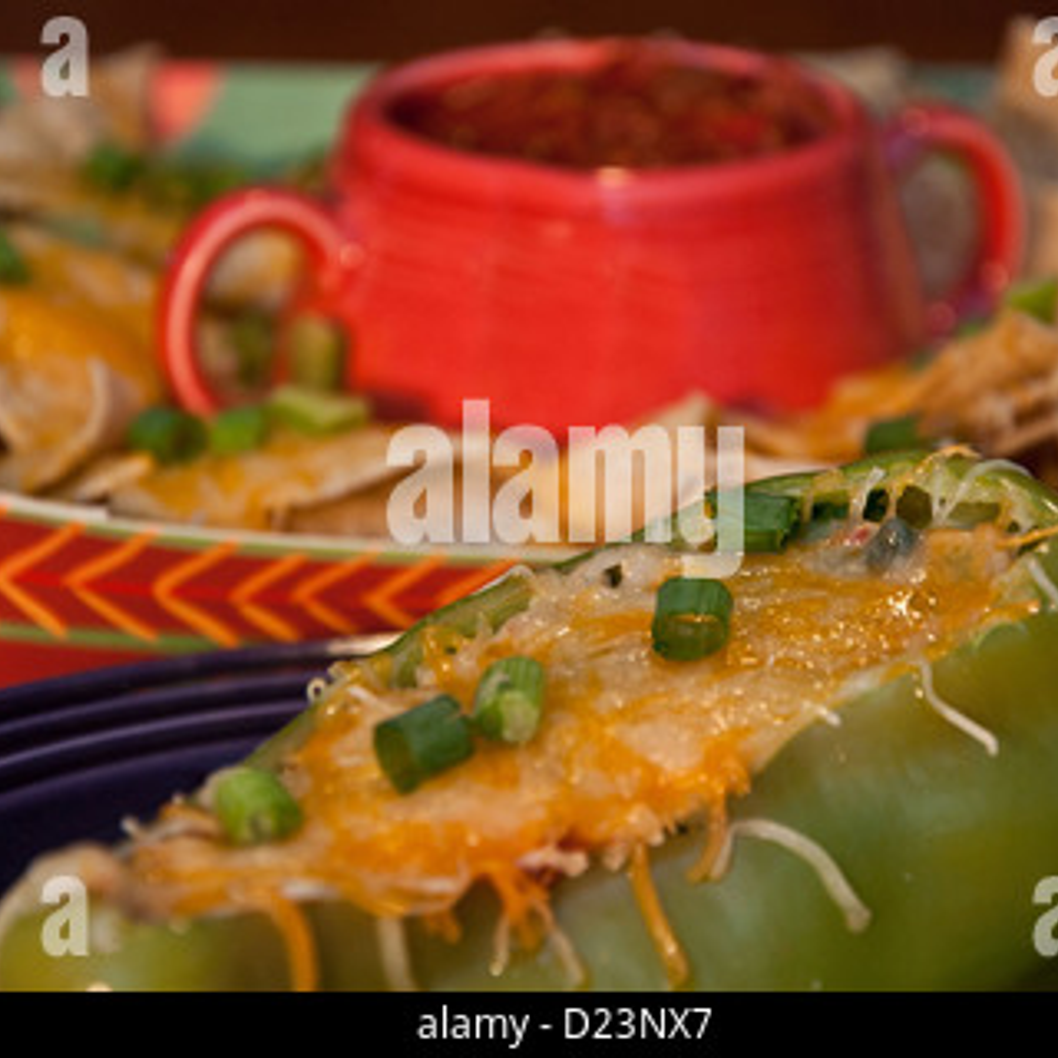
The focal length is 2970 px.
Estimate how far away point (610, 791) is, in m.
0.288
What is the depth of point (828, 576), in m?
0.310
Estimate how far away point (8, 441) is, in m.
0.421
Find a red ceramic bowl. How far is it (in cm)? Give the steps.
Position in the image: (610, 252)
Edges: (166, 279), (1019, 233)
Span in pixels = √((1019 − 166)² + (279 − 233)²) = 854 px
True span ≈ 12.6 cm
Distance = focal length × true span ÷ span in pixels = 2970 × 12.6 ÷ 854 = 43.8 cm
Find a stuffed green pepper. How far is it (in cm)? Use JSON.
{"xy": [699, 778], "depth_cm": 29.0}
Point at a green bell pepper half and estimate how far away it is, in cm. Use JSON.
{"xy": [841, 791], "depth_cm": 29.6}
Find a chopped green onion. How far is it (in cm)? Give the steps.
Position in the image: (315, 411)
Edges: (266, 405), (368, 414)
Span in pixels = √((368 − 266)² + (414 − 405)²) = 102 px
True span ≈ 1.5 cm
Distance = focal length × true span ÷ span in pixels = 2970 × 1.5 ÷ 102 = 43.7 cm
